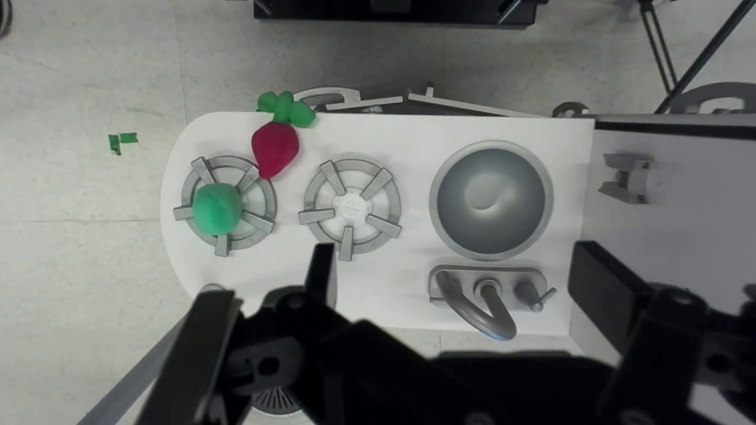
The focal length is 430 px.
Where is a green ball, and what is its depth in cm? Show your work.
Location: (216, 207)
Edges: (217, 183), (217, 235)
Span in the image = 235 - 183 = 52 px
True span ~ 6.5 cm
Distance = focal length * true span / span in the image = 430 * 6.5 / 52 = 53.8 cm
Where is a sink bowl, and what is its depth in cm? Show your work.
Location: (492, 190)
Edges: (430, 200), (553, 200)
Span in the image = 553 - 430 = 123 px
True span ~ 16.0 cm
Distance = focal length * true span / span in the image = 430 * 16.0 / 123 = 55.9 cm
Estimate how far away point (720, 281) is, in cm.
33.2
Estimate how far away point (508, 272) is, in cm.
58.6
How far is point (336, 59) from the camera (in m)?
0.974
